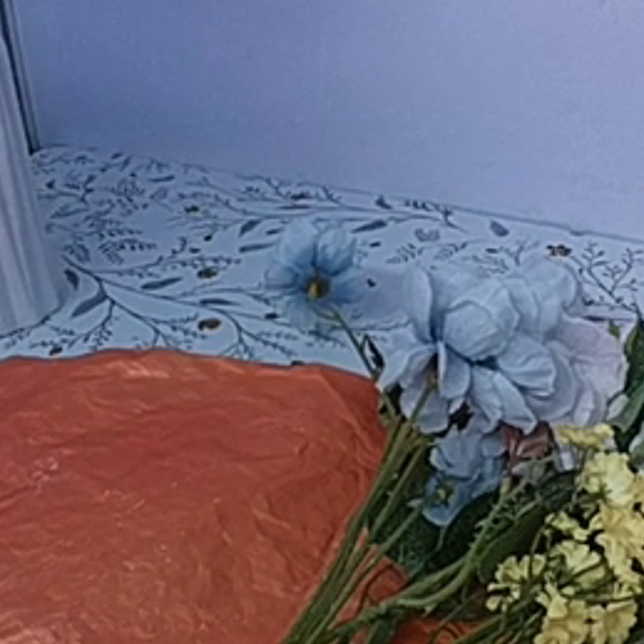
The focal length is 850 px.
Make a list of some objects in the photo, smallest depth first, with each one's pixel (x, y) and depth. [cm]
1. yellow flower: [607, 476]; 27.0 cm
2. yellow flower: [573, 436]; 29.1 cm
3. blue flower: [491, 346]; 31.1 cm
4. blue flower: [468, 461]; 33.0 cm
5. blue flower: [314, 272]; 49.5 cm

